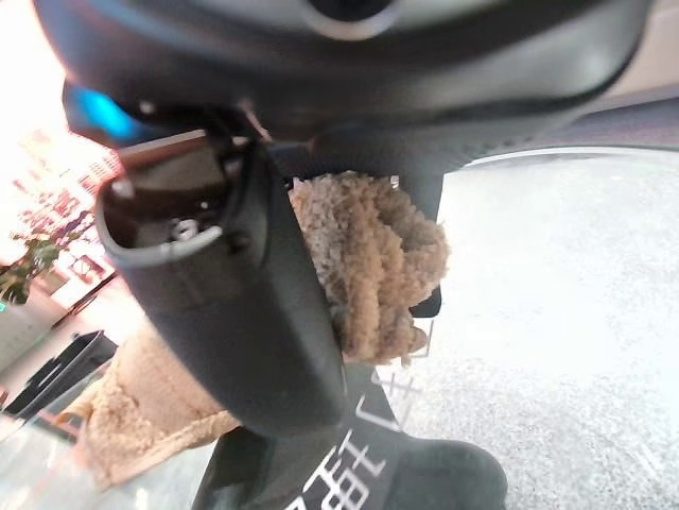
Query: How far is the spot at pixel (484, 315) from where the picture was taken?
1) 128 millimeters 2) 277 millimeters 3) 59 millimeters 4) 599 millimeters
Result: 4)
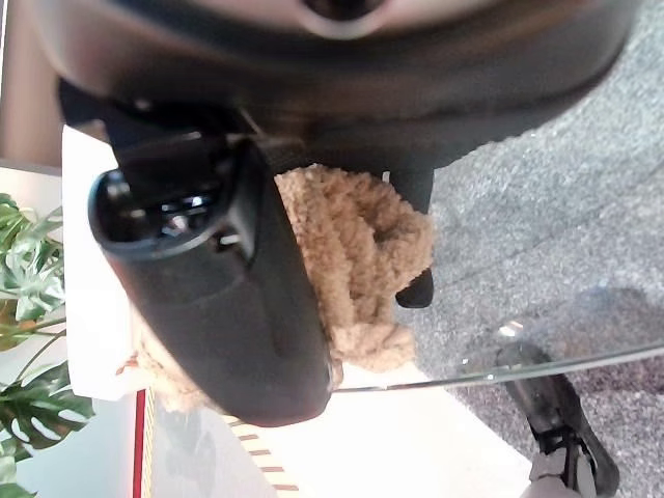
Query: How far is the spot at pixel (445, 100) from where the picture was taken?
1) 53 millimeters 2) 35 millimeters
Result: 1)
